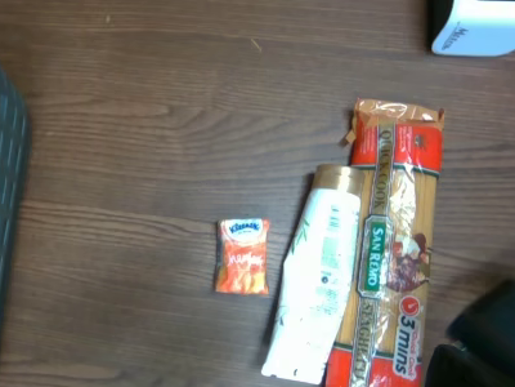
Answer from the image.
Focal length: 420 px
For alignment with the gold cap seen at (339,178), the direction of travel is right.
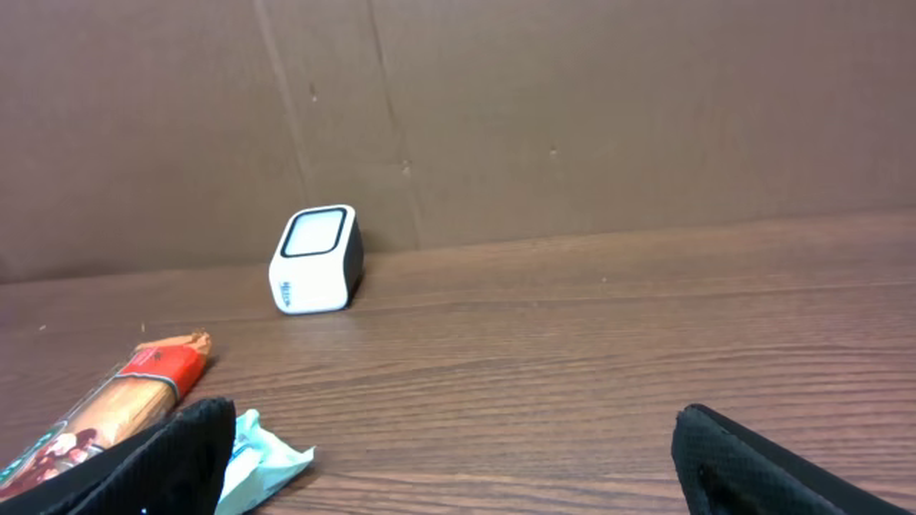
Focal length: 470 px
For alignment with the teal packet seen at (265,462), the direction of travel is left.
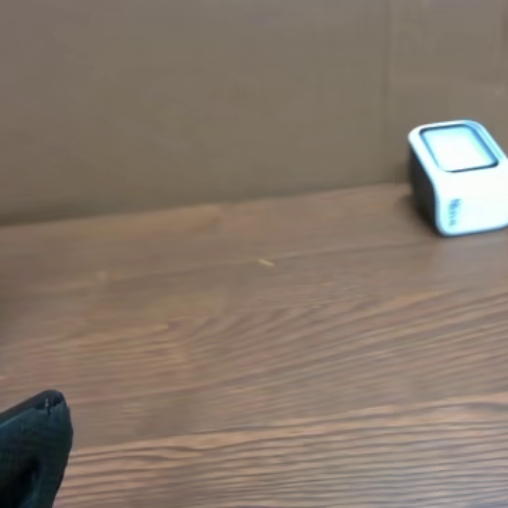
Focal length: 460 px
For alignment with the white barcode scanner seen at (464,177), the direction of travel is right.
